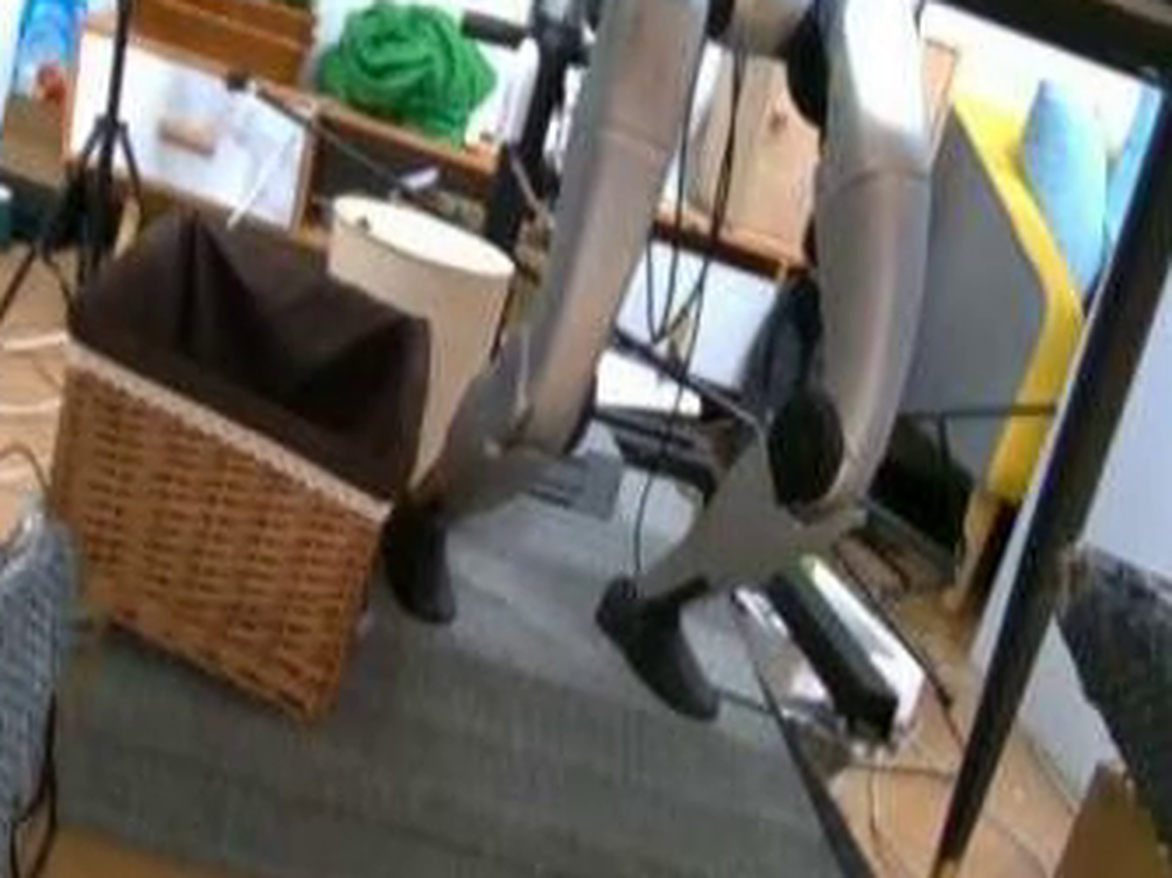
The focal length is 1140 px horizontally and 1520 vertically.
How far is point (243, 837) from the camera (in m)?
1.04
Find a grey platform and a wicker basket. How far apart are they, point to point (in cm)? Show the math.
Grey platform: pixel (495, 788), depth: about 107.3 cm
Wicker basket: pixel (229, 550), depth: about 103.1 cm
Offset in the image plane: about 29.6 cm
Depth offset = 107.3 - 103.1 = 4.2 cm
Distance = sqrt(offset in the image plane^2 + depth offset^2) = sqrt(29.6^2 + 4.2^2) = 29.9 cm
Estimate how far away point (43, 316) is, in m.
2.06
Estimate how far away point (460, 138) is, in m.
2.35
